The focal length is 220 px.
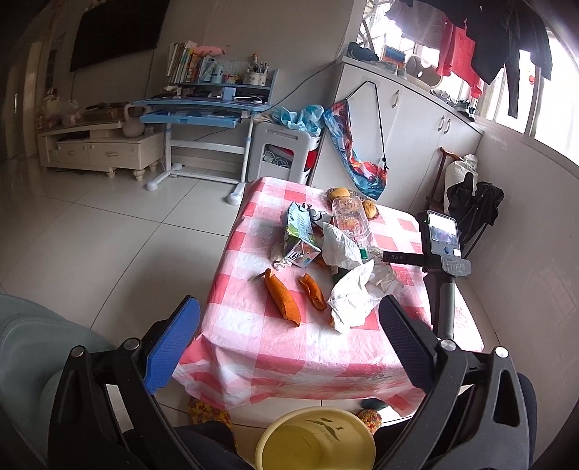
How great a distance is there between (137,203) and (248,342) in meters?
1.271

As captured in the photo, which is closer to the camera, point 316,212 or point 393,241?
point 316,212

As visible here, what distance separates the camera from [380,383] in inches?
11.64

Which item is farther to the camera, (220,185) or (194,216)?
(220,185)

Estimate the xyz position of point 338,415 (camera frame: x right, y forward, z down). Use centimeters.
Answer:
(9.8, 31.9, 35.1)

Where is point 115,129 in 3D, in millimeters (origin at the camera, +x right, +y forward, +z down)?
(-1287, 1147, -782)

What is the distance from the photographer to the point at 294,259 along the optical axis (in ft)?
1.181

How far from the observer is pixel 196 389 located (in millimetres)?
329

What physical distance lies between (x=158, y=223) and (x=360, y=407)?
1203 mm

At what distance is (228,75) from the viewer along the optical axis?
1196mm

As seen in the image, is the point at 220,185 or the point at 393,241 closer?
the point at 393,241

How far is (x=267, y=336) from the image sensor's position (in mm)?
253

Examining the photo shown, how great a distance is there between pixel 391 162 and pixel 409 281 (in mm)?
1209

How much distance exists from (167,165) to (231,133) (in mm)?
530

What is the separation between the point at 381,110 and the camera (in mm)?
1152

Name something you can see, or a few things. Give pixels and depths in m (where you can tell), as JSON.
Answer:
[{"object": "table", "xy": [249, 336], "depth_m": 0.248}, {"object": "yellow bin", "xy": [315, 439]}]

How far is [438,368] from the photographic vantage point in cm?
6.1

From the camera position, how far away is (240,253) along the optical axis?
1.190ft
